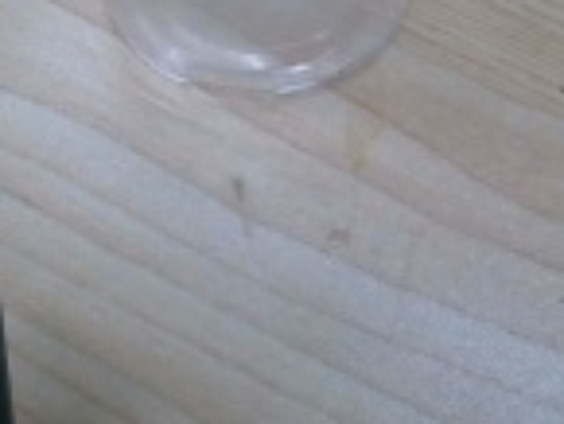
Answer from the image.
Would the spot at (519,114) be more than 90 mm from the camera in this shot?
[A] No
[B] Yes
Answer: [B]
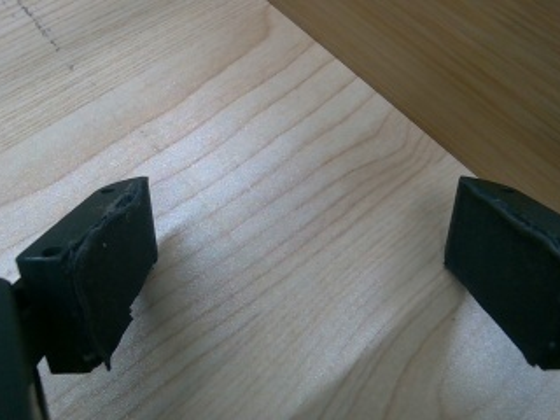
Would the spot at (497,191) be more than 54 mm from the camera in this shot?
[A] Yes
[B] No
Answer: [A]
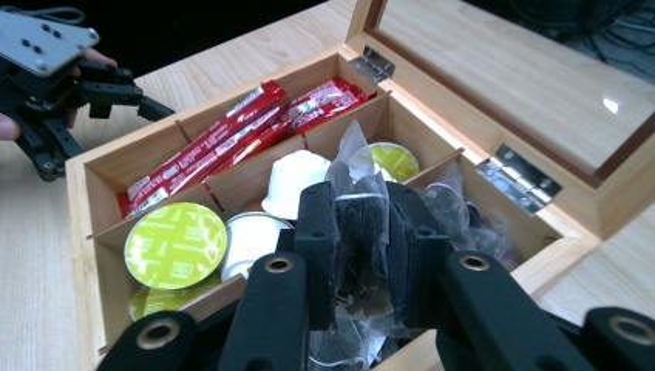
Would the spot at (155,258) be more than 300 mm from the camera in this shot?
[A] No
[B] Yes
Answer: [A]
